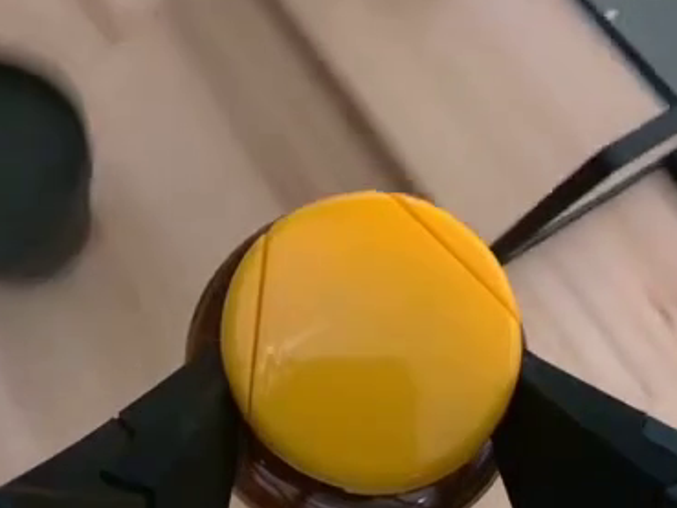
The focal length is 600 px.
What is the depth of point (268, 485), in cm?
10.1
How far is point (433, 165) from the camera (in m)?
0.386
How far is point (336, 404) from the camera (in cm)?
8.9
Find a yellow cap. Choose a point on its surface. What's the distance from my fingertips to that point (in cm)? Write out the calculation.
Where the fingertips would meet: at (371, 362), depth ≈ 10.9 cm
Yellow cap: at (373, 325), depth ≈ 9.2 cm
Ahead = object depth − fingertip depth = 9.2 − 10.9 = -1.7 cm
Right of the fingertips ≈ -0.1 cm
Down from the fingertips ≈ -0.9 cm
Total distance = √(ahead² + right² + down²) = √((-1.7)² + (-0.1)² + (-0.9)²) = 1.9 cm
